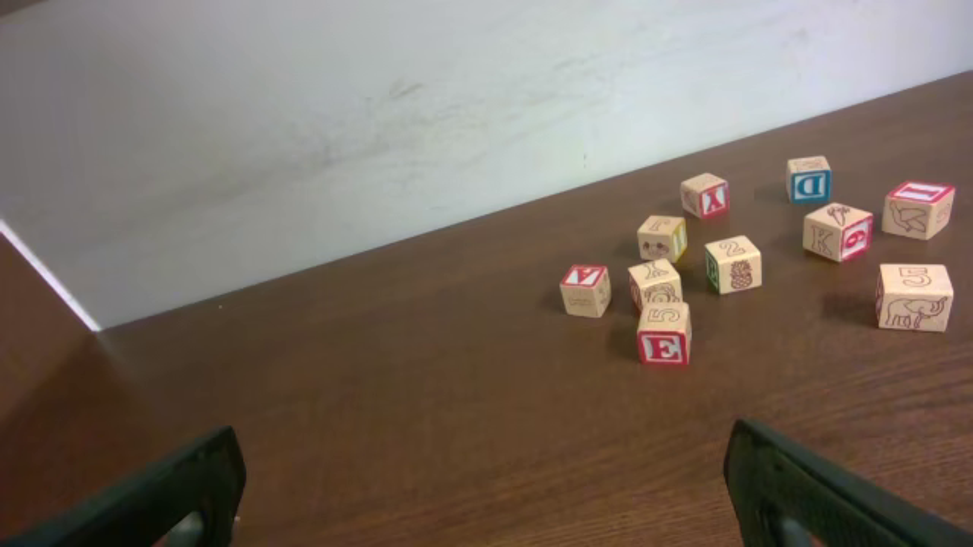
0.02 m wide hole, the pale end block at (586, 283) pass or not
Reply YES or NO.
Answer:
NO
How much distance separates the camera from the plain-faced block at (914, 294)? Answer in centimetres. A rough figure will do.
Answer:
~28 cm
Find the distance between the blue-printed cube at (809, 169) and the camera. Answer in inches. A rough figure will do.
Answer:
~17 in
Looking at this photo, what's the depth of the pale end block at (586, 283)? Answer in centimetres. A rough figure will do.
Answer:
~38 cm
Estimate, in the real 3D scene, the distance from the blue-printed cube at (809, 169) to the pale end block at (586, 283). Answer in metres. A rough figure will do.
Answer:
~0.24 m
